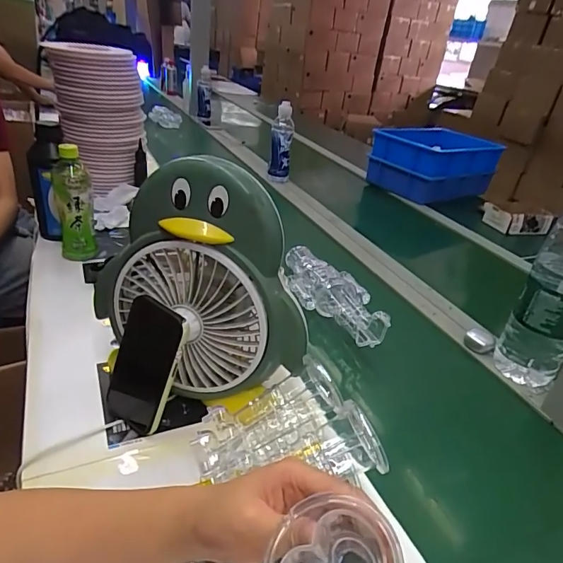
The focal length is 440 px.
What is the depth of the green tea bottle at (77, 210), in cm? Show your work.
Opposite edges: (67, 143), (80, 261)
True size: about 21.3 cm
Apparent size = sqrt((80 - 67)^2 + (261 - 143)^2) = 119 px
Distance = focal length * true size / apparent size = 440 * 21.3 / 119 = 78.8 cm
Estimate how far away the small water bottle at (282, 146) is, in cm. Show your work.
Opposite edges: (287, 100), (276, 181)
True size: about 24.9 cm
Apparent size = sqrt((287 - 276)^2 + (181 - 100)^2) = 82 px
Distance = focal length * true size / apparent size = 440 * 24.9 / 82 = 133.6 cm
